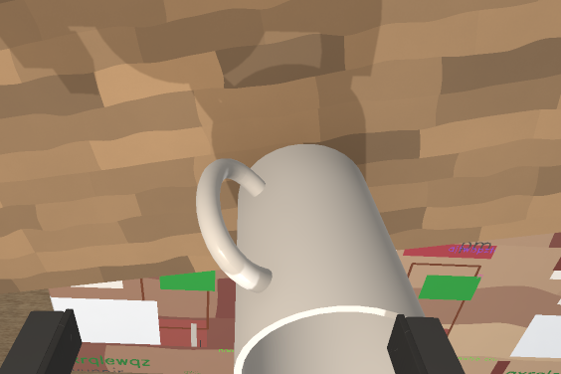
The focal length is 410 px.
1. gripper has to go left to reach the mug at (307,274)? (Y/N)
N.
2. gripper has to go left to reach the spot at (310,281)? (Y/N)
N.
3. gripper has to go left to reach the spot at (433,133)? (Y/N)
N.
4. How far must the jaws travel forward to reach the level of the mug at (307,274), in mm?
18
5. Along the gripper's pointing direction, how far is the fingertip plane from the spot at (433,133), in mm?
114
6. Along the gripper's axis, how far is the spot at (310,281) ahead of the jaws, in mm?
14
